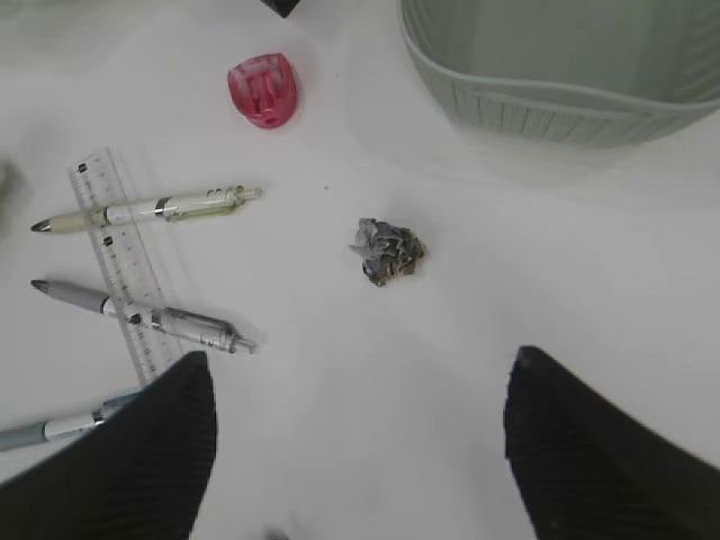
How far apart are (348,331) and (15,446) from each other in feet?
0.695

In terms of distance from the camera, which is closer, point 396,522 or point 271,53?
point 396,522

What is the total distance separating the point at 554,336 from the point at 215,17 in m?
0.281

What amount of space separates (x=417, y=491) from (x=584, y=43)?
258mm

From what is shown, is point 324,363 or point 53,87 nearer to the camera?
point 324,363

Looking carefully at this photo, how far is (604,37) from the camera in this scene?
0.303m

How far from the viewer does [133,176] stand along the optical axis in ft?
1.150

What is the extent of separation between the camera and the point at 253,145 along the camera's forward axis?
0.338 metres

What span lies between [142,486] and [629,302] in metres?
0.264

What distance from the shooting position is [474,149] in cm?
31.2

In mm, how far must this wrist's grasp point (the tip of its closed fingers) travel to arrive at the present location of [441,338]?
187

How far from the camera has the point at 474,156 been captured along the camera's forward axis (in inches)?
12.27

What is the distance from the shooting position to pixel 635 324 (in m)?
0.283

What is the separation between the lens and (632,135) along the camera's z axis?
24.9 cm

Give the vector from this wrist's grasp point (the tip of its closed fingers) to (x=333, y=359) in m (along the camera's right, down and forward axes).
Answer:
(-0.015, 0.037, 0.190)

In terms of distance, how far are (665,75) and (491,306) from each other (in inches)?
5.97

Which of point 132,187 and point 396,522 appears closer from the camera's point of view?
point 396,522

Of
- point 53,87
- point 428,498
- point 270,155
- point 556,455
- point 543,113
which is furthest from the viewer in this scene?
point 53,87

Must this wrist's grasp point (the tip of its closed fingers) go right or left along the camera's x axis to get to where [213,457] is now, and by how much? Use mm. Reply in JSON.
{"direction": "left", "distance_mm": 30}

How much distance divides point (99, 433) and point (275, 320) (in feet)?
0.778

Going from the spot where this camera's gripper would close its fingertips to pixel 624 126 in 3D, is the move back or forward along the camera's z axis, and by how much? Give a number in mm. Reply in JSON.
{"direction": "forward", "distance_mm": 111}

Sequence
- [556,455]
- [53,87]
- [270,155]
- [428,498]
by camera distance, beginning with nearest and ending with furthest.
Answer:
[556,455] → [428,498] → [270,155] → [53,87]

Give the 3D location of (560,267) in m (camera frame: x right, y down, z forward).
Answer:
(0.106, 0.010, 0.294)

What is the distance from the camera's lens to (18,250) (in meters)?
0.359

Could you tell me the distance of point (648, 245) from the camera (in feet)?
0.943

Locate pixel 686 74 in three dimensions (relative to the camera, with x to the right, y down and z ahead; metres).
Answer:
(0.163, -0.087, 0.280)

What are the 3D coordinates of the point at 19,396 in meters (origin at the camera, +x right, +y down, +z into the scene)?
(-0.211, 0.091, 0.344)
